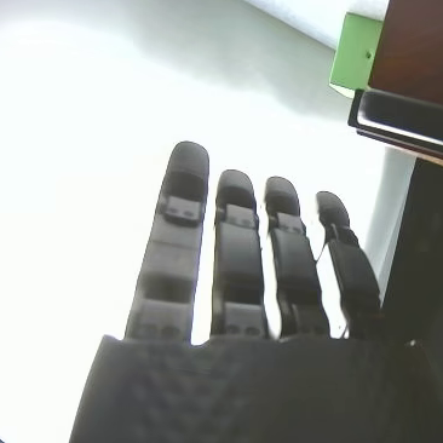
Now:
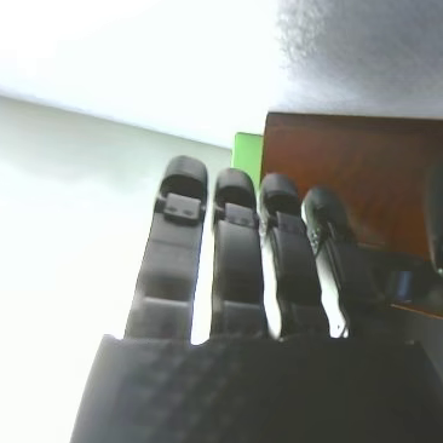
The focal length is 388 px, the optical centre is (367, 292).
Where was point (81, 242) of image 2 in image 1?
[183, 110]
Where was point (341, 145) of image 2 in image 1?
out of view
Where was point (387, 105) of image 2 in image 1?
out of view
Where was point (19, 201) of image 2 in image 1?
[136, 58]
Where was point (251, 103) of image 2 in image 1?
out of view
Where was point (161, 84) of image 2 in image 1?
out of view
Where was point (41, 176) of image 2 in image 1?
[158, 36]
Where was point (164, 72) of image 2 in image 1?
out of view
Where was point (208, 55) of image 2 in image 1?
out of view
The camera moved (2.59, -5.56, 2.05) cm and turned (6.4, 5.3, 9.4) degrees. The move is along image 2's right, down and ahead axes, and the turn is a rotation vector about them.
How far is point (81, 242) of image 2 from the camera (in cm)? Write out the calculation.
Same point in image 1: (183, 110)
Lens distortion: too large to triangulate
Depth ~ 34.4 cm
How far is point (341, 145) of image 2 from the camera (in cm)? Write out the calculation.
Same point in image 1: out of view, so can't triangulate
Depth ~ 19.3 cm
